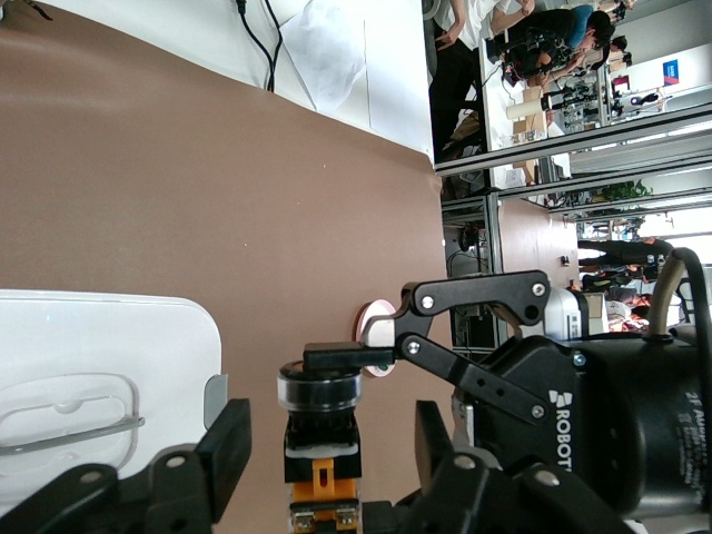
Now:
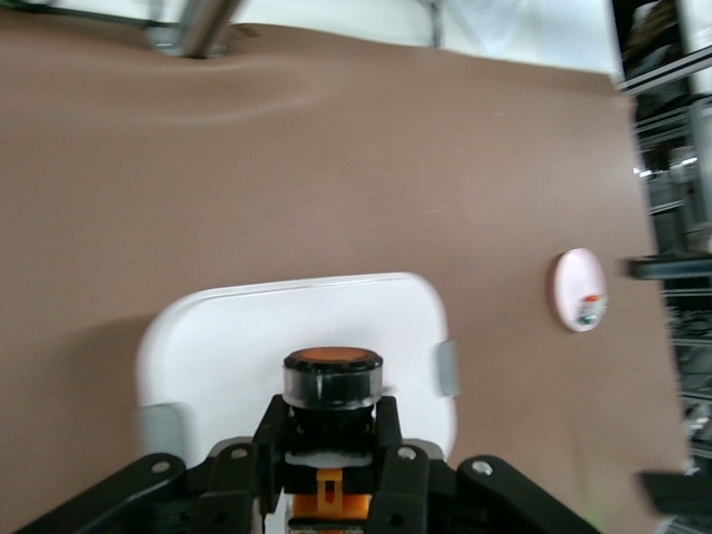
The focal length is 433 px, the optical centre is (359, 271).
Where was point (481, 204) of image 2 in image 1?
[295, 245]
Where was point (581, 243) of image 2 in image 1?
[387, 295]
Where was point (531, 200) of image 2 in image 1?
[344, 250]
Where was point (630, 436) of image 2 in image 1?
[415, 476]
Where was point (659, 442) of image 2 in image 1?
hidden
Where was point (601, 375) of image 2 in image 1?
[394, 418]
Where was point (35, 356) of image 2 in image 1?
out of view
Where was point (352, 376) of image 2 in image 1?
moved
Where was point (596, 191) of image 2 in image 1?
[405, 251]
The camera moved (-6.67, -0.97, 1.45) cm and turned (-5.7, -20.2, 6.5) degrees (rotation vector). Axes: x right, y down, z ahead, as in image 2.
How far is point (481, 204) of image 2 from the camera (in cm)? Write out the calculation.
Same point in image 1: (295, 245)
Lens distortion: small
Corrected for the turn = (295, 245) rotated by (5.7, 20.2, -6.5) degrees = (444, 199)
Parallax in x = 444 − 481 = -37 px
Pixels from centre = 444 − 359 = 85 px
Depth = (focal length × move right − pixels from centre × move ahead) ÷ parallax = (433 × (-6.67) − 85 × 1.45) ÷ (-37) = (-2888.11 − 123.25) ÷ (-37) = -3011.36 ÷ (-37) = 81.4 cm
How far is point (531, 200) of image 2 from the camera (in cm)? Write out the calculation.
Same point in image 1: (344, 250)
Lens distortion: small
Corrected for the turn = (344, 250) rotated by (5.7, 20.2, -6.5) degrees = (497, 197)
Parallax in x = 497 − 531 = -34 px
Pixels from centre = 497 − 359 = 138 px
Depth = (focal length × move right − pixels from centre × move ahead) ÷ parallax = (433 × (-6.67) − 138 × 1.45) ÷ (-34) = (-2888.11 − 200.1) ÷ (-34) = -3088.21 ÷ (-34) = 90.8 cm
